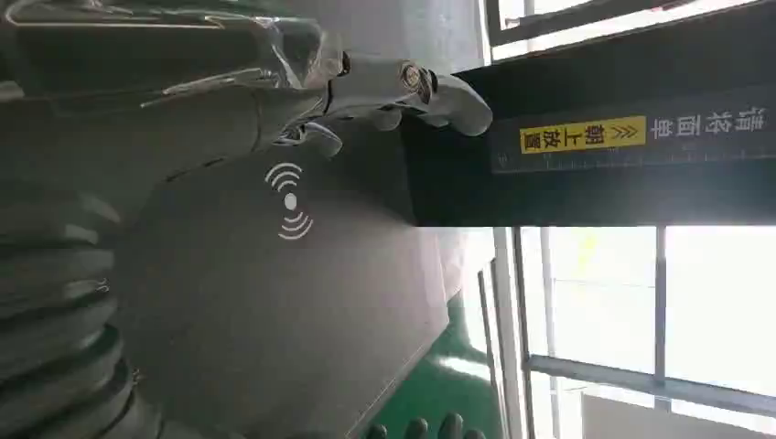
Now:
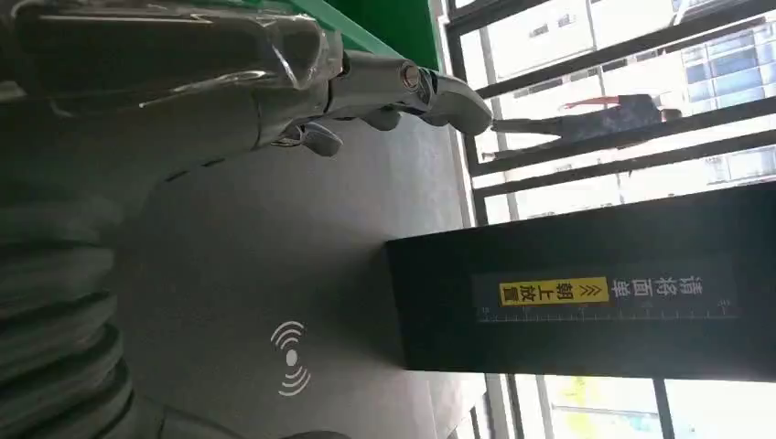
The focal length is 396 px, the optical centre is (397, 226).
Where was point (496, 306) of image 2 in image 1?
[515, 155]
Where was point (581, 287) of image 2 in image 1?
[614, 129]
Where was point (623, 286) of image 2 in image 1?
[665, 126]
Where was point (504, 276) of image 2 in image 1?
[526, 121]
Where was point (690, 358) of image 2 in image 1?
[728, 202]
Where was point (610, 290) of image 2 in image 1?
[649, 131]
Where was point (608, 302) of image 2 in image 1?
[645, 144]
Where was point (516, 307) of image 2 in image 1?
[537, 155]
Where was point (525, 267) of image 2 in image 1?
[551, 109]
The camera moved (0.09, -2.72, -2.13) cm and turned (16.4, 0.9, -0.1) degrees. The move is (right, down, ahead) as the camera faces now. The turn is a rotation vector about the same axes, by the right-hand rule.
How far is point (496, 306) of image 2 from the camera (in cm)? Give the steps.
Same point in image 1: (515, 155)
Lens distortion: small
Corrected for the turn = (515, 155) rotated by (-16.4, -0.9, 0.1) degrees = (507, 270)
Parallax in y = 270 - 306 = -36 px
Pixels from centre = 270 - 226 = 44 px
Depth = (focal length × move down - pixels from centre × move ahead) / parallax = (396 × (-2.72) - 44 × (-2.13)) / (-36) = (-1077.12 - (-93.72)) / (-36) = -983.4 / (-36) = 27.3 cm
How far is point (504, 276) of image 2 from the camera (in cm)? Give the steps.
Same point in image 1: (526, 121)
Lens distortion: small
Corrected for the turn = (526, 121) rotated by (-16.4, -0.9, 0.1) degrees = (515, 237)
Parallax in y = 237 - 276 = -39 px
Pixels from centre = 237 - 226 = 11 px
Depth = (focal length × move down - pixels from centre × move ahead) / parallax = (396 × (-2.72) - 11 × (-2.13)) / (-39) = (-1077.12 - (-23.43)) / (-39) = -1053.69 / (-39) = 27.0 cm
